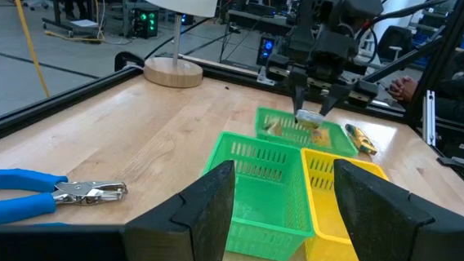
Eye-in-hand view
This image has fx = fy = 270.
[request] The pliers located at column 91, row 192 sideways from the fingers: how far?
A) 0.183 meters to the left
B) 0.183 meters to the right
[reply] A
[request] Please estimate how far the small green tray located at column 282, row 201 lies ahead of the gripper tips along its pointing axis.
A) 0.341 meters
B) 0.196 meters
[reply] B
[request] Moving forward 0.3 meters along where it's aimed, does the hand stay short of the pliers located at column 91, row 192?
A) Yes
B) No
[reply] B
